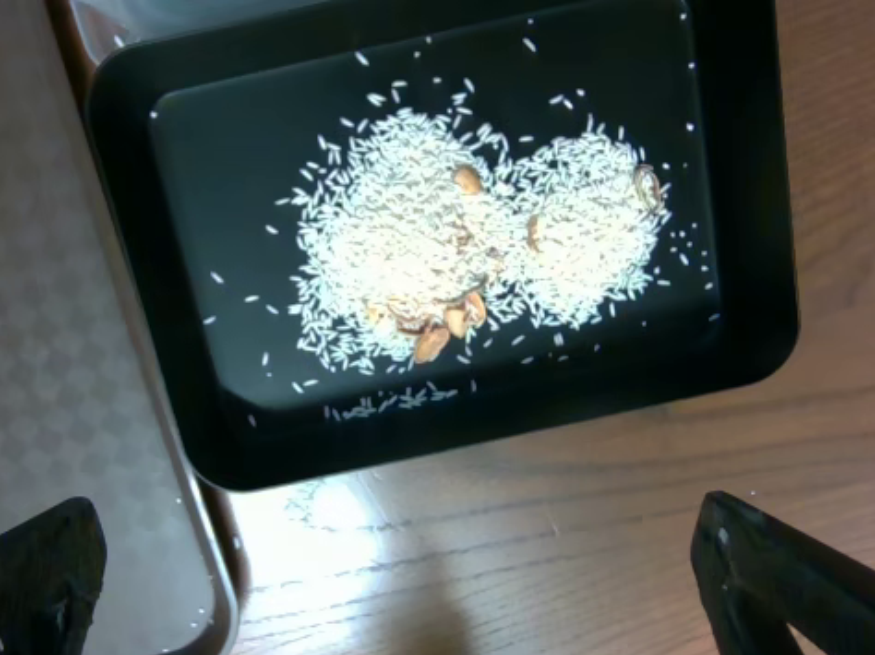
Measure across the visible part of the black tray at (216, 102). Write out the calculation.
Real span ≈ 27.9 cm
Edges: (136, 279), (784, 140)
Apparent span = √((784 − 136)² + (279 − 140)²) = 663 px
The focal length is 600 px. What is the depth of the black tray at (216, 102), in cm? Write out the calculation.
Depth = focal length × real span ÷ apparent span = 600 × 27.9 ÷ 663 = 25.2 cm
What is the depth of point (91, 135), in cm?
23.6
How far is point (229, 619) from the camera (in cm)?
31.2
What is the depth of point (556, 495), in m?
0.31
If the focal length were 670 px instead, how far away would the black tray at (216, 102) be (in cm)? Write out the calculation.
Depth = focal length × real span ÷ apparent span = 670 × 27.9 ÷ 663 = 28.2 cm
